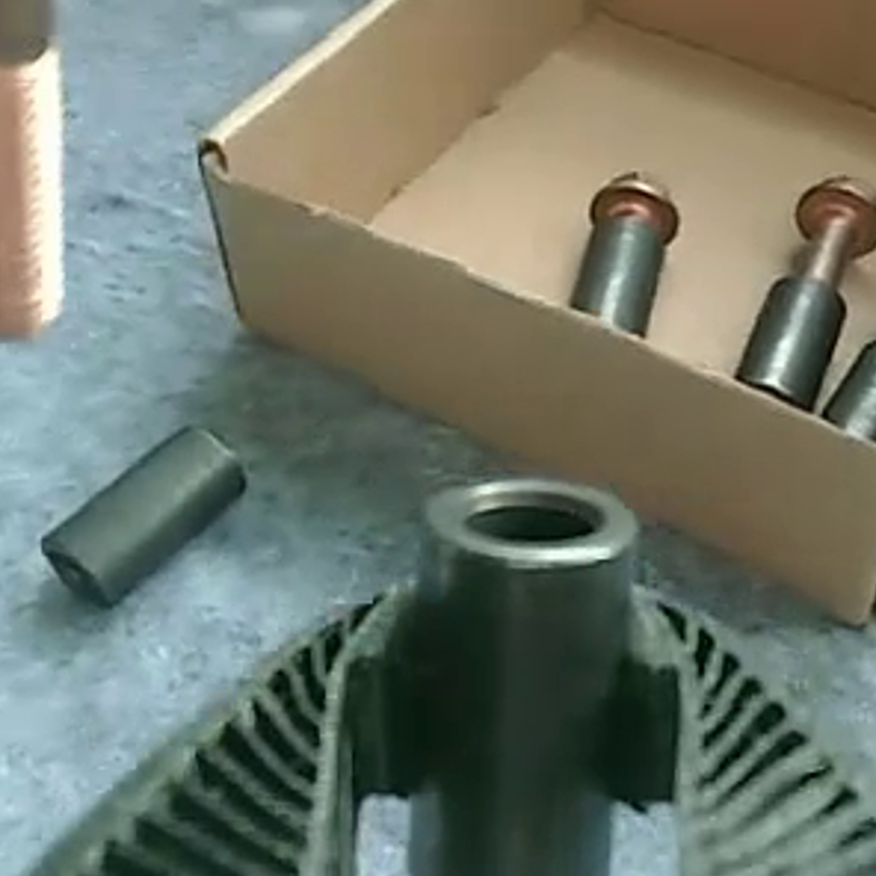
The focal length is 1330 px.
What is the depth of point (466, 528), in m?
0.12
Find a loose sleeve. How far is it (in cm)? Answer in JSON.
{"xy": [143, 516], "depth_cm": 24.3}
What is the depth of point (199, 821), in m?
0.09
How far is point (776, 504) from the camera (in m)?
0.24
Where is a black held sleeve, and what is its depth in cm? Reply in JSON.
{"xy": [519, 693], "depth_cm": 11.3}
